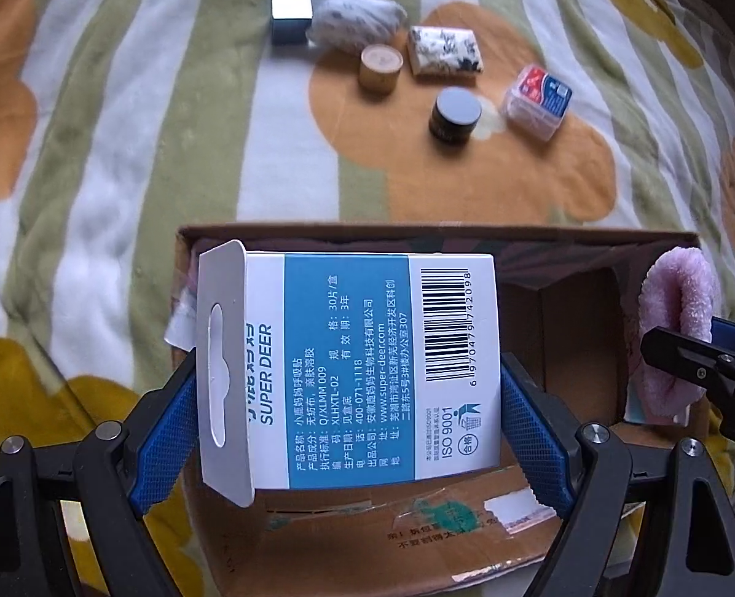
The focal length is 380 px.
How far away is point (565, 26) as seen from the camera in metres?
0.33

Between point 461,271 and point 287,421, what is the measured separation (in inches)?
2.33

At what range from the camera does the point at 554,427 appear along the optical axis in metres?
0.08

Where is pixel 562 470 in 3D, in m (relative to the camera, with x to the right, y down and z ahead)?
(0.042, 0.038, 0.069)

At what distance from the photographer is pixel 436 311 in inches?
3.87

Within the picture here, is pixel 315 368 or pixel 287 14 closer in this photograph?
pixel 315 368

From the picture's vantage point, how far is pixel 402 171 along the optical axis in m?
0.26

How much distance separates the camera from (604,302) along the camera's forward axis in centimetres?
27.3

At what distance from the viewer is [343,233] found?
157 millimetres

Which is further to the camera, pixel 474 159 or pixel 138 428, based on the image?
pixel 474 159

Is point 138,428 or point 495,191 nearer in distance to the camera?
point 138,428

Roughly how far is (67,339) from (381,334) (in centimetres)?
25.1

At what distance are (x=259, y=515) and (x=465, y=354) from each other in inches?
7.31

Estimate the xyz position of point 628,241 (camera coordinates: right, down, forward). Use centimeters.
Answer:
(16.8, -3.2, 20.0)

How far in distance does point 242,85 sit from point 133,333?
0.20 m

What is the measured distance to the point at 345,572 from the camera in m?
0.16

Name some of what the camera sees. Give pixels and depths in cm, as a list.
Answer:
- patterned packet (445, 51): 27.6 cm
- crumpled cloth (356, 21): 25.9 cm
- blue cube (291, 15): 25.1 cm
- black pot (454, 113): 25.4 cm
- blanket (65, 124): 21.9 cm
- tan pot (380, 67): 26.0 cm

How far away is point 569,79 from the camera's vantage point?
308 mm
